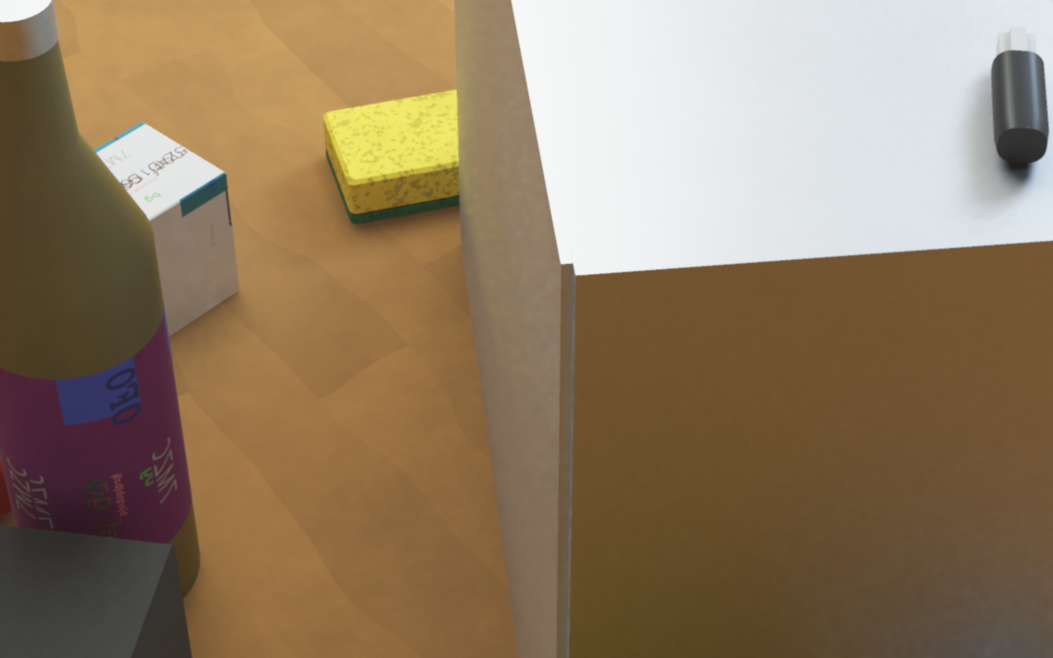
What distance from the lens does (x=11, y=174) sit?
83.4cm

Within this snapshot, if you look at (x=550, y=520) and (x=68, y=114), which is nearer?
(x=550, y=520)

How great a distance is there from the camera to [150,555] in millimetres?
883

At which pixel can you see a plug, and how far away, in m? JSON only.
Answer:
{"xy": [1019, 98], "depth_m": 0.684}

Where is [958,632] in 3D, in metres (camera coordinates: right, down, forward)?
(0.148, 0.104, 0.772)

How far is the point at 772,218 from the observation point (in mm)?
664

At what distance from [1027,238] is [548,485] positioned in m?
0.184

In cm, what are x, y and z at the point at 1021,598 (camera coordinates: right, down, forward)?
(16.8, 9.1, 76.4)

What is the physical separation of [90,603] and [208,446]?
20.1cm

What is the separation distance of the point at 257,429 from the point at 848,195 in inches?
18.18

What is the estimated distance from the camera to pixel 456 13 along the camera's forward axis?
3.465 feet

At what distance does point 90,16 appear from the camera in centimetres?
132.4

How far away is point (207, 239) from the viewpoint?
1.103 meters

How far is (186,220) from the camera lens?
3.556 feet

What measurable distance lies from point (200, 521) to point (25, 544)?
0.144 m

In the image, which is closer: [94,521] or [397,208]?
[94,521]

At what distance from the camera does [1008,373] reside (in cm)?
69.0

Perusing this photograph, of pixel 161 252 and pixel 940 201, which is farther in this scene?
pixel 161 252
